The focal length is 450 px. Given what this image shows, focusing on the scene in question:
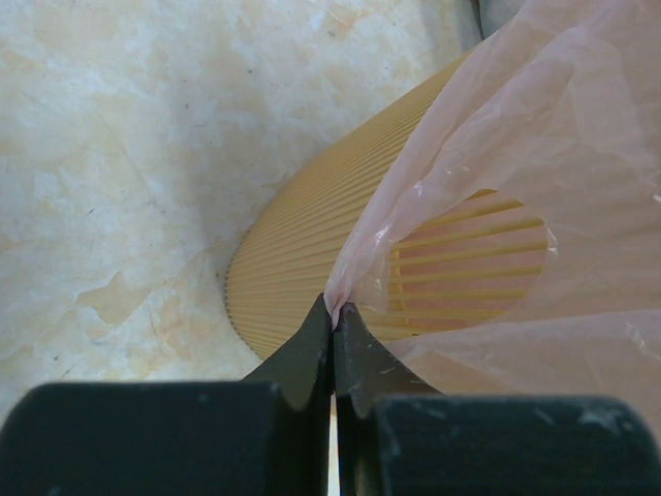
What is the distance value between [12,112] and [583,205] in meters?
0.30

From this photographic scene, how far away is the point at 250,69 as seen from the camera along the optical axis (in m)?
0.36

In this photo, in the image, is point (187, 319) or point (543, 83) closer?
point (543, 83)

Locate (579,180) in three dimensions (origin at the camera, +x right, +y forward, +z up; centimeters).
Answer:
(7.4, 13.1, 2.0)

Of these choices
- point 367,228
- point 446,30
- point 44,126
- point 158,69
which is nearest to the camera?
point 367,228

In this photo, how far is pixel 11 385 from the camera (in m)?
0.25

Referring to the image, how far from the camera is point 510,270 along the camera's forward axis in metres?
0.14

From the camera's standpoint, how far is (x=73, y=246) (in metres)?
0.27

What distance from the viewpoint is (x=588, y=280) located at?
0.13 m

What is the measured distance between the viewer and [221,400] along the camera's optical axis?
1.30 inches

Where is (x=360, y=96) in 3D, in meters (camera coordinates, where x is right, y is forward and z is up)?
(0.029, 0.421, 0.143)

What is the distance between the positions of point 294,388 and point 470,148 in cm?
8.5

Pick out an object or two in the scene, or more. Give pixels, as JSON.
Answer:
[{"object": "film", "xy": [561, 155]}, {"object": "ribbed bin wall", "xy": [303, 248]}]

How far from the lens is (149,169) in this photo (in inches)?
11.96

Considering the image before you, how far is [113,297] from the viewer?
283 mm

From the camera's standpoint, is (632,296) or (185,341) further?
(185,341)

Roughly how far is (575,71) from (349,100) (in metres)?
0.30

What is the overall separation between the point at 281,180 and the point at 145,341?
0.518 feet
